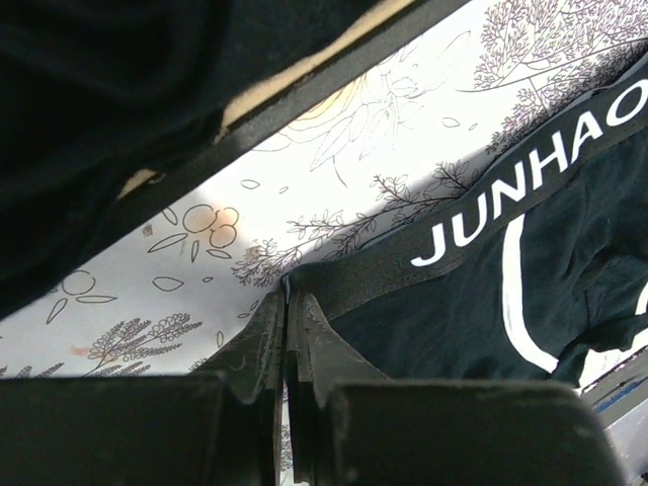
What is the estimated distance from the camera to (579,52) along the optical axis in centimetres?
16.2

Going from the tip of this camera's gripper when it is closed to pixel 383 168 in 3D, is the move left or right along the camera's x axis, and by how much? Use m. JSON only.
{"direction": "right", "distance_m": 0.030}

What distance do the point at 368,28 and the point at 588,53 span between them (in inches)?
3.88

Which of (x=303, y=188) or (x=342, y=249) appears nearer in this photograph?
(x=303, y=188)

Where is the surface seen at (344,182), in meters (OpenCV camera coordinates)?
(0.006, -0.019, 0.140)

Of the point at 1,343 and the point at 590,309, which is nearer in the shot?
the point at 1,343

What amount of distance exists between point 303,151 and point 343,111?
0.016 metres

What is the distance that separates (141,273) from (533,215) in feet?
0.531

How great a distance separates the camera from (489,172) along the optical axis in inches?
6.38

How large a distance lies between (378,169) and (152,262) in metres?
0.076

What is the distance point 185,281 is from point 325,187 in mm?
52

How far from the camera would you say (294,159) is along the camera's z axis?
12.7 cm

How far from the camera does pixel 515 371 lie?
0.257 m

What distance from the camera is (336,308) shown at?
0.504 feet

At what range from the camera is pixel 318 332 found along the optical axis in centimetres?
10.1

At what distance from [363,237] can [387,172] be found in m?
0.025

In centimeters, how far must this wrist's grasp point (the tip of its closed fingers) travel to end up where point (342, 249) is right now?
2.6

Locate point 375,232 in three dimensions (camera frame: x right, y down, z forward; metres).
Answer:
(0.018, -0.004, 0.158)

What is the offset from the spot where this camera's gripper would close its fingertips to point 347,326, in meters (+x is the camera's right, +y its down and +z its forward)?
(0.020, 0.011, 0.017)

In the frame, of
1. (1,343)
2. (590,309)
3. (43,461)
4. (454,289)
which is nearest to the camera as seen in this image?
(43,461)

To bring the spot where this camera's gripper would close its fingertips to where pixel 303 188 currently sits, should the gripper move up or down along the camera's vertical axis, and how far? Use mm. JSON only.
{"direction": "up", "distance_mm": 37}

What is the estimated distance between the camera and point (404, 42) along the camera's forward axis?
0.411 feet

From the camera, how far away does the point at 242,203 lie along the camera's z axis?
0.412 ft

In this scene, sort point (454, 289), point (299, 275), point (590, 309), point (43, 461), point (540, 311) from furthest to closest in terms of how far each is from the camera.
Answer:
1. point (590, 309)
2. point (540, 311)
3. point (454, 289)
4. point (299, 275)
5. point (43, 461)

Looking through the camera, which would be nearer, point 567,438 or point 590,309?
point 567,438

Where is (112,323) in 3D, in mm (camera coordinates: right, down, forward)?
(-62, 24, 124)

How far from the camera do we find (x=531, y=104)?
0.164 m
